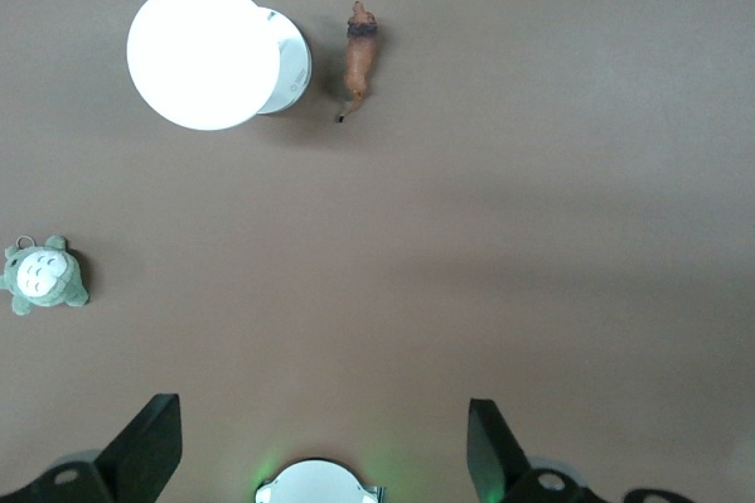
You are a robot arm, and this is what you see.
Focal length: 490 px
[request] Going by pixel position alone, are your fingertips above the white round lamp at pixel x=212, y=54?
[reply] no
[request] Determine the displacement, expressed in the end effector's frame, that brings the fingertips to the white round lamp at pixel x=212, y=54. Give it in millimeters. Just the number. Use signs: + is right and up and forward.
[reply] [-102, 189, 233]
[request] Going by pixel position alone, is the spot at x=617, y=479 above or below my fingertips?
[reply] below
